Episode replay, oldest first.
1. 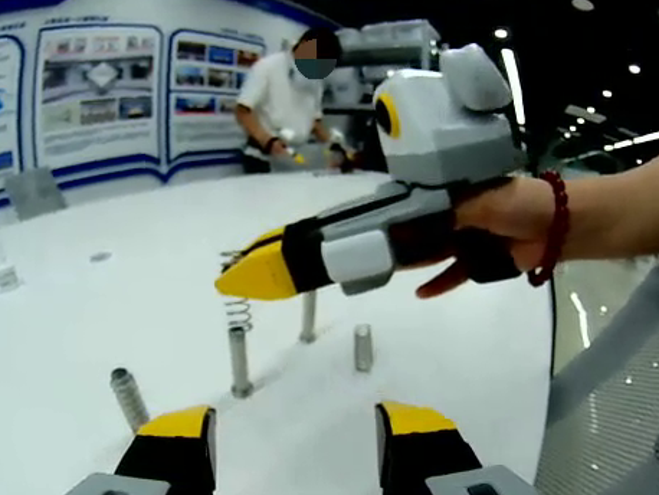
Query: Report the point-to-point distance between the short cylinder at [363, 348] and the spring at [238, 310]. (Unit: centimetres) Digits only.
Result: 14.1
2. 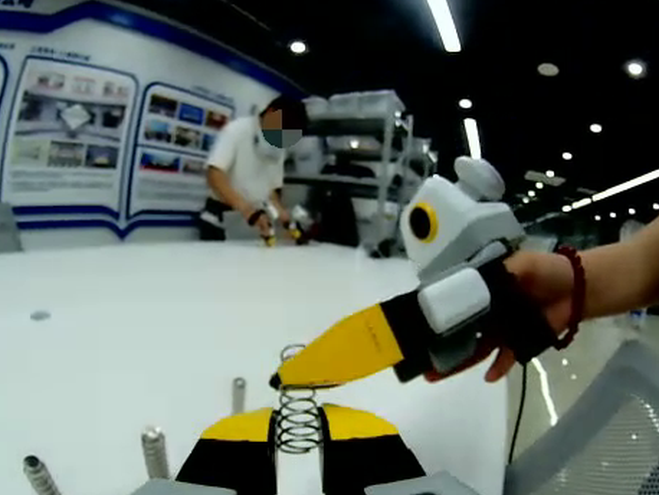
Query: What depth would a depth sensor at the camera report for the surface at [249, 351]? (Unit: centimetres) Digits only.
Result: 38.2
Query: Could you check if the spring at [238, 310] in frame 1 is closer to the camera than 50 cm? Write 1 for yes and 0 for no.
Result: 1
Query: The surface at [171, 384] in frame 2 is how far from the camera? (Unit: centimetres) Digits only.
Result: 26.7
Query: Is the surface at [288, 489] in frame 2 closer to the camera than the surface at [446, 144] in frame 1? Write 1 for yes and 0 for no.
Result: 0
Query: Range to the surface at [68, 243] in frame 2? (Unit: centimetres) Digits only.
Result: 155.4
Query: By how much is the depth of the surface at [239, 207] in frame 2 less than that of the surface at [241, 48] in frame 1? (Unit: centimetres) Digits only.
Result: 86.7
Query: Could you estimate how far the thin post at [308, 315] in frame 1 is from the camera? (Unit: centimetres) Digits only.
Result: 26.6
